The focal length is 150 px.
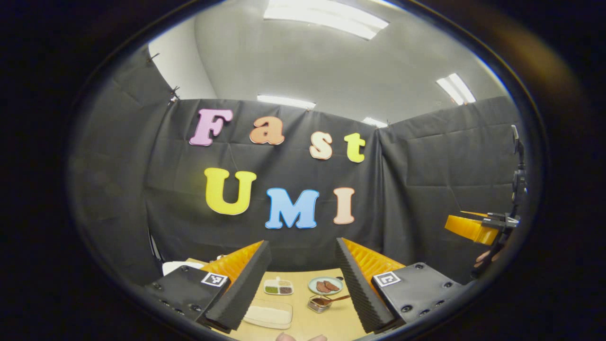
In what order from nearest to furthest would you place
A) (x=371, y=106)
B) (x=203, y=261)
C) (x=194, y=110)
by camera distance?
(x=203, y=261) → (x=194, y=110) → (x=371, y=106)

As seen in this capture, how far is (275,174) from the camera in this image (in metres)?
1.01

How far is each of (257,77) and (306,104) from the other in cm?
115.1

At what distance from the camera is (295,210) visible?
1004mm

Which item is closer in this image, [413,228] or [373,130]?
[413,228]

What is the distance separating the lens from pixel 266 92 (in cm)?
258.1

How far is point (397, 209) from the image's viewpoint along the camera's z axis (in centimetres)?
89.5

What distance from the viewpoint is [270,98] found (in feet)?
7.52

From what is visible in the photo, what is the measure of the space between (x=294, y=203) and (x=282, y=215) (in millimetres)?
123

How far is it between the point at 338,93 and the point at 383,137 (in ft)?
6.12

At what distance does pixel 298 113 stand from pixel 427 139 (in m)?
0.98

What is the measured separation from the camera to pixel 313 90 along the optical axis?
242.2 centimetres

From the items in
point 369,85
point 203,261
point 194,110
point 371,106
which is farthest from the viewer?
point 371,106

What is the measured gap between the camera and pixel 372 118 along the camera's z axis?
288.8 cm

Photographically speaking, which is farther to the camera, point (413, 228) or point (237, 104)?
point (237, 104)

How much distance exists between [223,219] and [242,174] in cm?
37.4

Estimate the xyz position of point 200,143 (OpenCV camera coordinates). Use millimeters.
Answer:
(-745, -248, 897)

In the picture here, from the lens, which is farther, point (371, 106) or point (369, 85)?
point (371, 106)

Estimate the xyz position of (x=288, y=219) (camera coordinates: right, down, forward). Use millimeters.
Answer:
(-101, 355, 985)

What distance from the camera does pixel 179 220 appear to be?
75.0 cm

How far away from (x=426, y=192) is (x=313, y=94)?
8.772ft

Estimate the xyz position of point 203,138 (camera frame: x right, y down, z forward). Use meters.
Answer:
(-0.737, -0.295, 0.908)

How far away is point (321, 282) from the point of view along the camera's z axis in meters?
0.75
